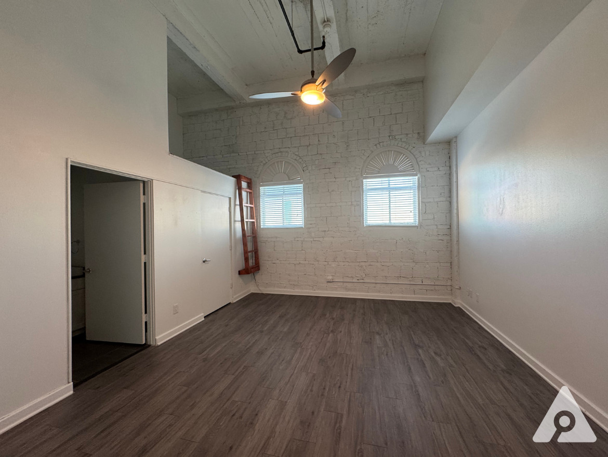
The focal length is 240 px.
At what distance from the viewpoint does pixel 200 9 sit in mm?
3441

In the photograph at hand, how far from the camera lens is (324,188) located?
16.7 ft

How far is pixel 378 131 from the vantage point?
4797 millimetres

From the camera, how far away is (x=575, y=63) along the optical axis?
6.14 ft

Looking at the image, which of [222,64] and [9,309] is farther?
[222,64]

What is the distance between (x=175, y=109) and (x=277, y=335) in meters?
5.51

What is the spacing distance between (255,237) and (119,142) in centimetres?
312

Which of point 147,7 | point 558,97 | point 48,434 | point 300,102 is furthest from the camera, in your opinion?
point 300,102

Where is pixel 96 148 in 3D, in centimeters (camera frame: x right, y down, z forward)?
(-204, -79, 236)

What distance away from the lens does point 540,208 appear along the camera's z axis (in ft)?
7.45

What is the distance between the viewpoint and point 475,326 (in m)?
3.40

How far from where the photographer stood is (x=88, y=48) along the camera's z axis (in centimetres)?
232

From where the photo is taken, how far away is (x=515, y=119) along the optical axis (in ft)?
8.60

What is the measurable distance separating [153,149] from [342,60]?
2.46 meters

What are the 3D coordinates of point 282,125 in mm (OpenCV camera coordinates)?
(-462, -2265, 5273)

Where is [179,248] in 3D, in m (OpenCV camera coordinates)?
(-1.78, 0.29, 3.43)

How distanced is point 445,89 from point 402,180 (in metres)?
1.71

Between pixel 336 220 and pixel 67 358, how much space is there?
13.8 ft

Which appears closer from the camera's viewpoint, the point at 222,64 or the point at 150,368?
the point at 150,368

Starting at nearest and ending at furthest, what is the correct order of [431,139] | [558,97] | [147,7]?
1. [558,97]
2. [147,7]
3. [431,139]

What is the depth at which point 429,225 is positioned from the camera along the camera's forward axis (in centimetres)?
460

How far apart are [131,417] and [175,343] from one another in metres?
1.26

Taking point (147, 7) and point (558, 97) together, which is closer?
point (558, 97)
